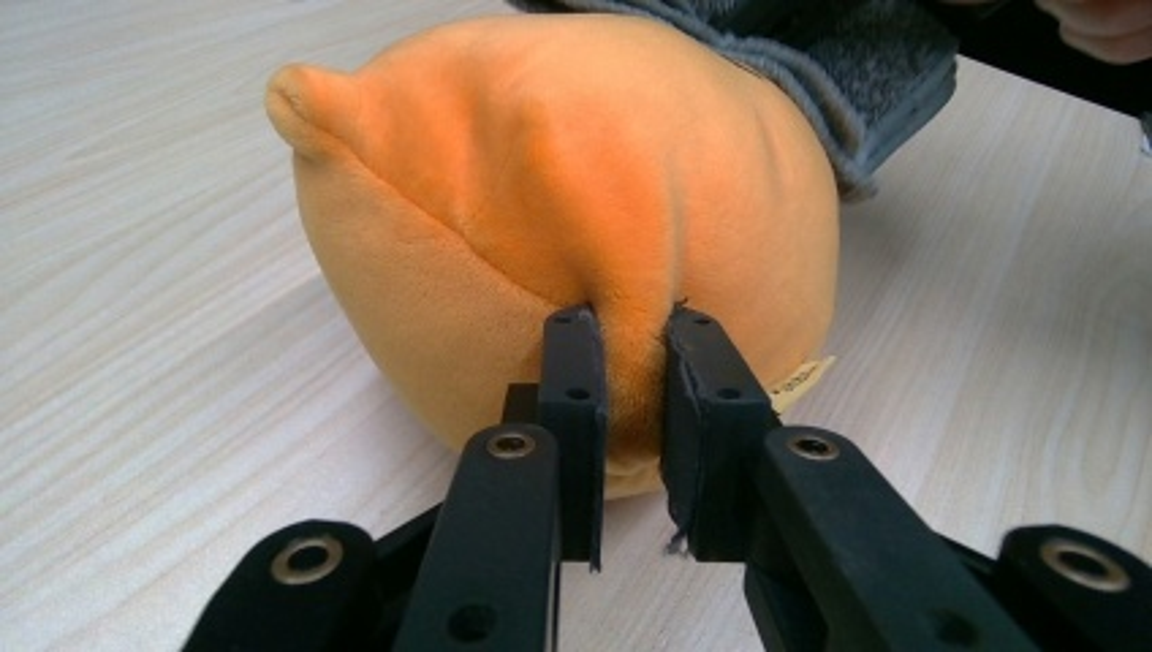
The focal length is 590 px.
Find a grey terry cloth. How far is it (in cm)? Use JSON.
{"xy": [857, 55], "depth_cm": 17.5}
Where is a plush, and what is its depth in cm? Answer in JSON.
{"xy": [550, 164], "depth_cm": 8.9}
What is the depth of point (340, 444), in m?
0.169
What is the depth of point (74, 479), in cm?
15.5
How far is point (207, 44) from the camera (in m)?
0.302
